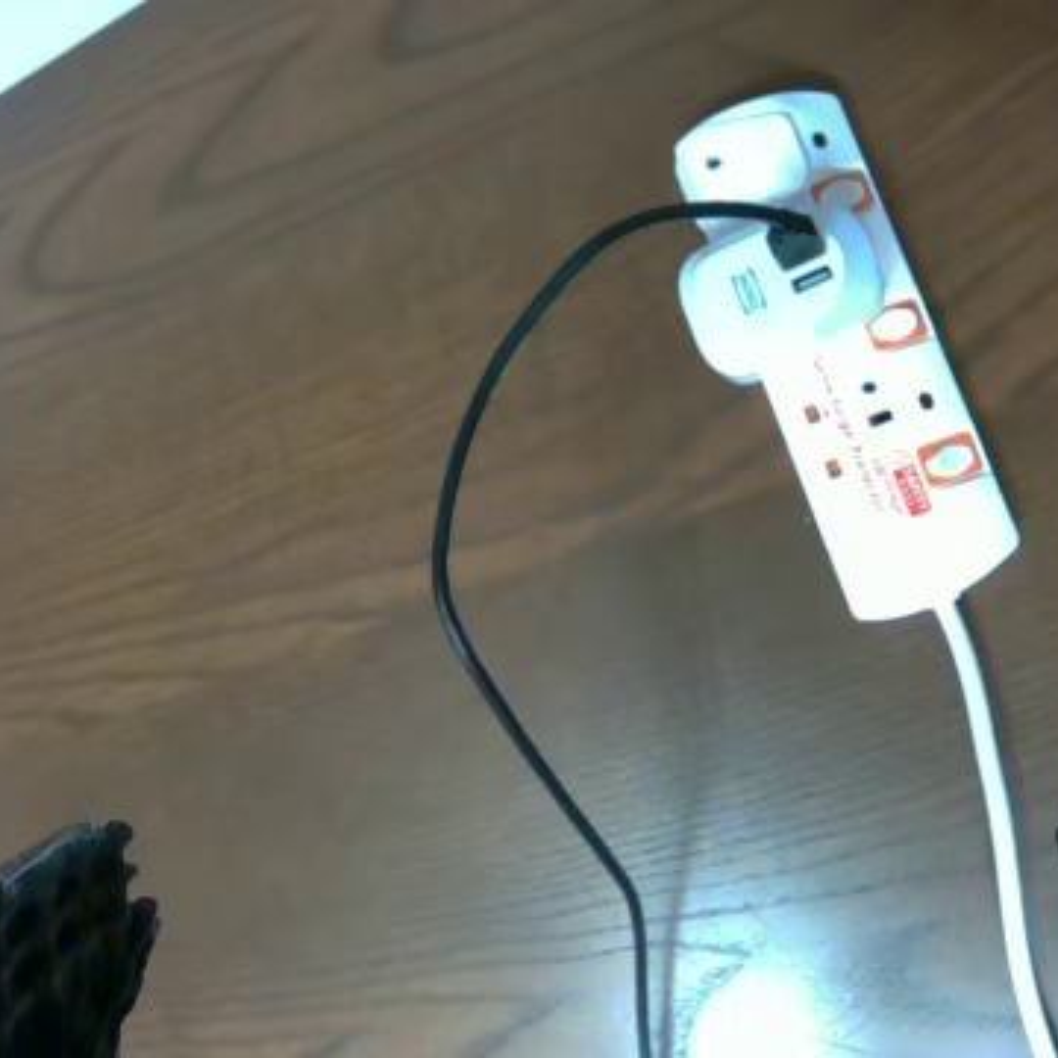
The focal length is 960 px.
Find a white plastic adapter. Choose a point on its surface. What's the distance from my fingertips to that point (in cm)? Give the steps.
Where the fingertips would meet: at (568, 875), depth ≈ 9.5 cm
White plastic adapter: at (803, 333), depth ≈ 33.3 cm
Forward = object depth - fingertip depth = 33.3 - 9.5 = 23.8 cm
Right of the fingertips ≈ 8.2 cm
Down from the fingertips ≈ -10.2 cm
Straight-line distance = sqrt(forward^2 + right^2 + down^2) = sqrt(23.8^2 + 8.2^2 + (-10.2)^2) = 27.2 cm
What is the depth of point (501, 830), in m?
0.426
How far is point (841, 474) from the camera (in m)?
0.359
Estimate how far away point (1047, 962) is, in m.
0.358
